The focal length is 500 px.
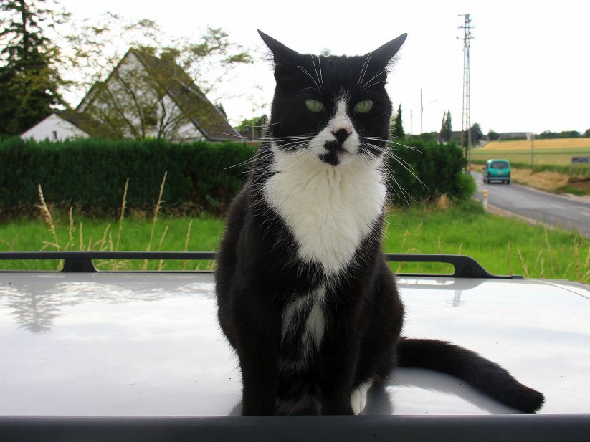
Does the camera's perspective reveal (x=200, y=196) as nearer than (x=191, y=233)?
No

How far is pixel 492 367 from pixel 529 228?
31.1 ft

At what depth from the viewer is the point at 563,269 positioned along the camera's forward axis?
5720 millimetres

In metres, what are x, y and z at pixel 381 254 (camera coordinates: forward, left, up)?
(1.34, -0.23, -0.09)

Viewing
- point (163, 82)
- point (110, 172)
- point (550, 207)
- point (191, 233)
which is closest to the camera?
point (191, 233)

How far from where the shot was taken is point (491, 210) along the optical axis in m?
17.8

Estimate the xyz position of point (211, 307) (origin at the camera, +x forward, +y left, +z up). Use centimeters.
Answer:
(169, 28, -29)

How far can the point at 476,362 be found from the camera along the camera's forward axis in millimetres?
1215

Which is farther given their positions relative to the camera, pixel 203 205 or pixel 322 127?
pixel 203 205

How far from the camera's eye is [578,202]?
24084mm

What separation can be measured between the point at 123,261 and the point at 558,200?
84.3ft

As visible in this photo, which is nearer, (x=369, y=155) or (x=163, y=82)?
(x=369, y=155)

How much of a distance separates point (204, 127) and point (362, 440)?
1517 cm

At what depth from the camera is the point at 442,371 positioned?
4.32 ft

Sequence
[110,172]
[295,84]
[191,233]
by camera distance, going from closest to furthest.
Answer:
[295,84] → [191,233] → [110,172]

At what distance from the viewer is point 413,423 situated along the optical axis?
0.79 meters

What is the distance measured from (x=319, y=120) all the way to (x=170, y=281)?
1.06m

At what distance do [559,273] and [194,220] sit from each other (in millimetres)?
6990

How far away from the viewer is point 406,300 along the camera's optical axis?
184cm

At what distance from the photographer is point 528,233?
882 cm

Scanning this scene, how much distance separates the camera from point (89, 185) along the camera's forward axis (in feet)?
38.1

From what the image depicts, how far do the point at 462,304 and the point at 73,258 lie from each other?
5.20 feet

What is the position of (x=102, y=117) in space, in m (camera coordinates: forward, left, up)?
(14.75, 5.65, 3.04)
